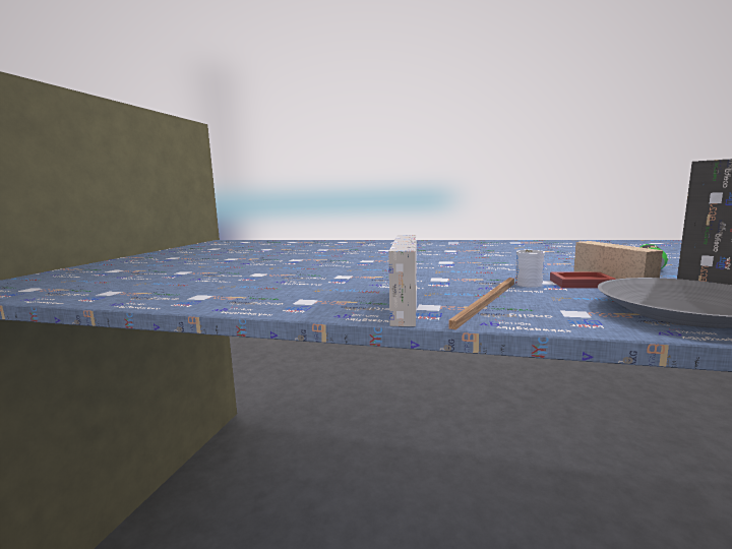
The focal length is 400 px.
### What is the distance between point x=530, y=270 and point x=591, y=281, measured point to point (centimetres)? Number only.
10.5

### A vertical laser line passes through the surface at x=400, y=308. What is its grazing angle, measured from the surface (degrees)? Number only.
0

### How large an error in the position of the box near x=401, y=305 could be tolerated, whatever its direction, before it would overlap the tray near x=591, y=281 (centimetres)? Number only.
26.1

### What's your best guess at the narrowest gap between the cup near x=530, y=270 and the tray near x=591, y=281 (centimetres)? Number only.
2.6

